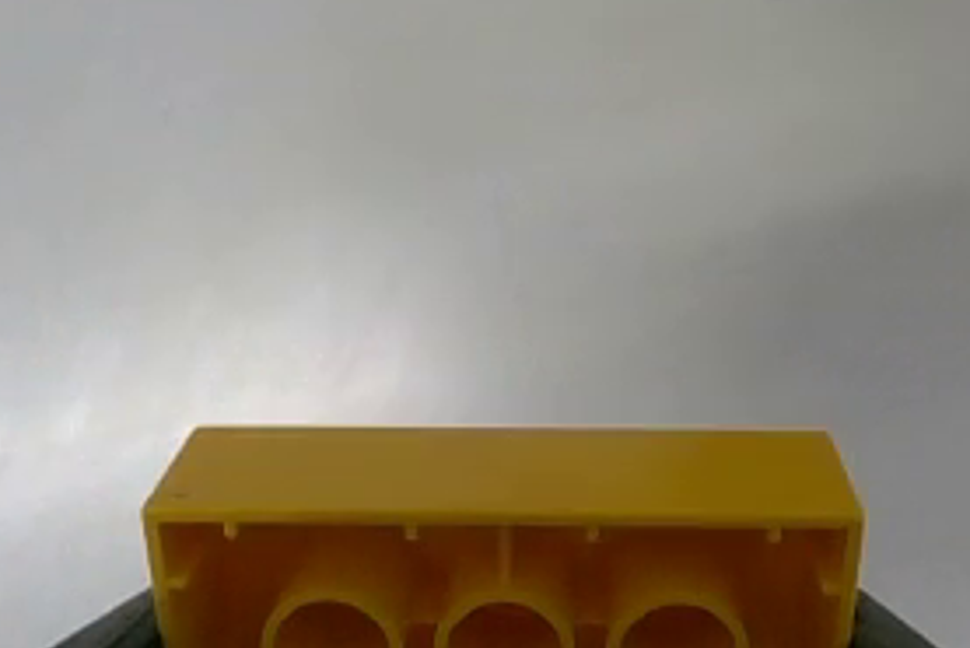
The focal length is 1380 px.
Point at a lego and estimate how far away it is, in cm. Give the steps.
Location: (404, 611)
Edge pixels: (158, 612), (848, 617)
Span in pixels = √((848 - 158)² + (617 - 612)²) = 690 px
Actual span ≈ 6.3 cm
Distance from the camera = focal length × actual span / span in pixels = 1380 × 6.3 / 690 = 12.6 cm
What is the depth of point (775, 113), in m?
0.245
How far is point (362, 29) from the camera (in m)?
0.245
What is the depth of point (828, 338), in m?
0.251
